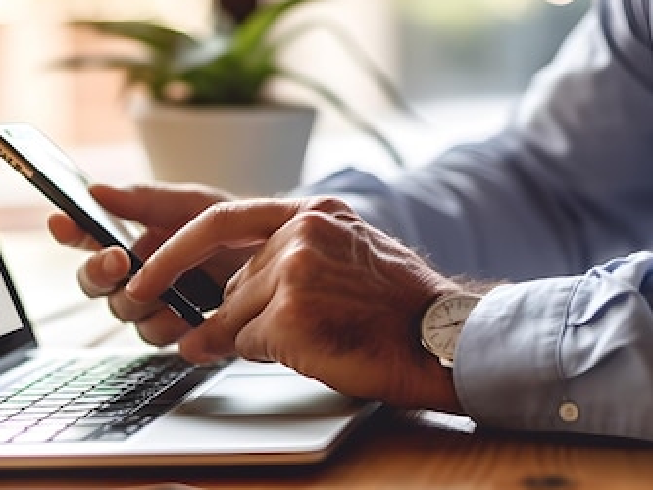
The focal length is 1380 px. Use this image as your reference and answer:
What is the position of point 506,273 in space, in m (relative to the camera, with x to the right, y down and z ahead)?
(0.17, 0.03, 1.34)

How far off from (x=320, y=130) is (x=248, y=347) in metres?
1.72

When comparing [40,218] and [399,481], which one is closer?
[399,481]

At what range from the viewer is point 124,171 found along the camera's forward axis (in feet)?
8.28

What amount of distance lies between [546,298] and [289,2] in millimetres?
1126

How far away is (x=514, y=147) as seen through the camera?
1415mm

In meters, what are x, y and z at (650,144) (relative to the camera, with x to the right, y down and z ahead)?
(0.33, -0.10, 1.41)

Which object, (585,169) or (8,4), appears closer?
(585,169)

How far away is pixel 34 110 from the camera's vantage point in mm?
2632

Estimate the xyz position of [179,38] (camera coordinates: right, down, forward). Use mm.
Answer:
(-192, -270, 1799)

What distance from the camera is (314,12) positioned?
246 centimetres

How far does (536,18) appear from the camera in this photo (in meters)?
2.46

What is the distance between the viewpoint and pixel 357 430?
77 centimetres

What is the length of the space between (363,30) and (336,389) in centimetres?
176

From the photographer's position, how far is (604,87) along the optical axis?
1401 millimetres

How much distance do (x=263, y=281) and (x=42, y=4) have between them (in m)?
1.84

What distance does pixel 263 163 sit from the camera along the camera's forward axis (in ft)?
5.45

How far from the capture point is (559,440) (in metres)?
0.77

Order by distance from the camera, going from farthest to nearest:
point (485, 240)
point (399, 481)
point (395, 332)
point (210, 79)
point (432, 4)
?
1. point (432, 4)
2. point (210, 79)
3. point (485, 240)
4. point (395, 332)
5. point (399, 481)

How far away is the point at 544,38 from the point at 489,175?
1155 millimetres

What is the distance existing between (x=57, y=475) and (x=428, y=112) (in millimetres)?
1858

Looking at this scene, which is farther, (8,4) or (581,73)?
(8,4)

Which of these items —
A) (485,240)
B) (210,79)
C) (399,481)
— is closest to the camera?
(399,481)
